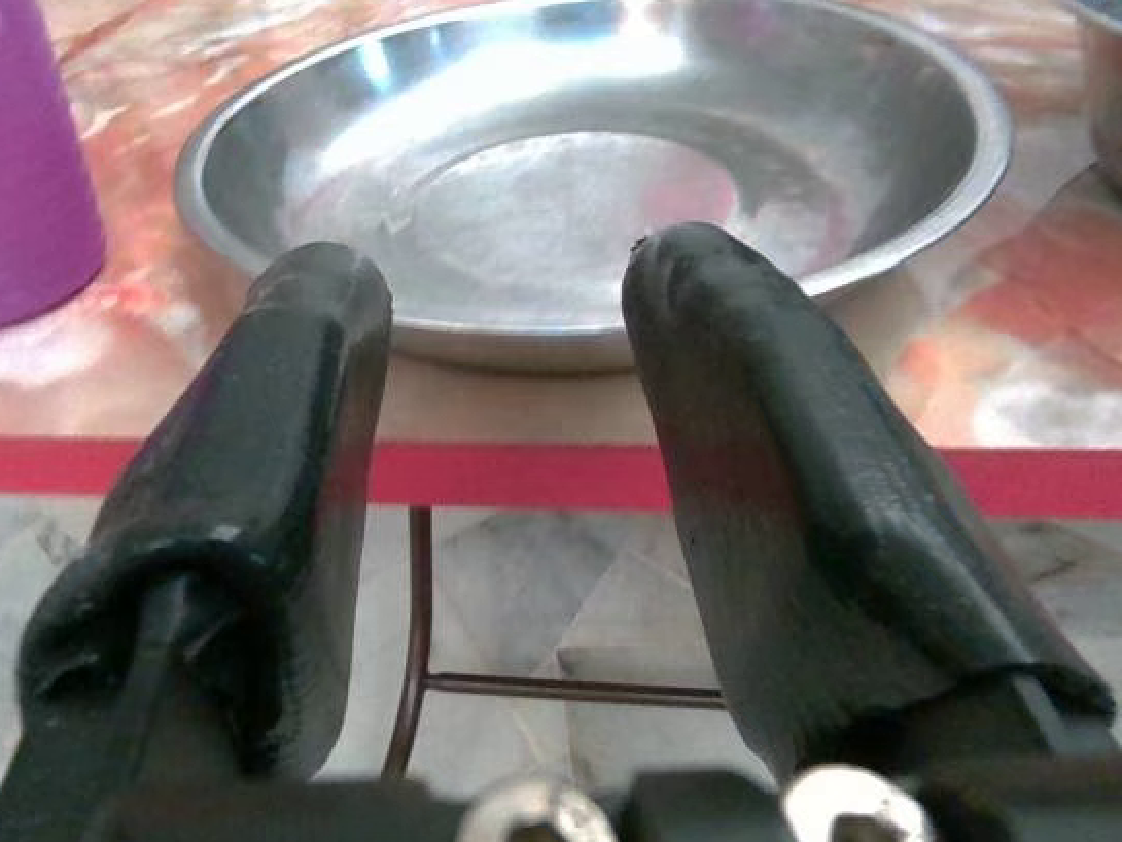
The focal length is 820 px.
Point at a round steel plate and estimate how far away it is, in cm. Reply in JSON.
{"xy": [600, 153], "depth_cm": 24.9}
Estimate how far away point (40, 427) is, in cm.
18.9
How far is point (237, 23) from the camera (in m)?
0.41
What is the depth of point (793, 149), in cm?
23.2
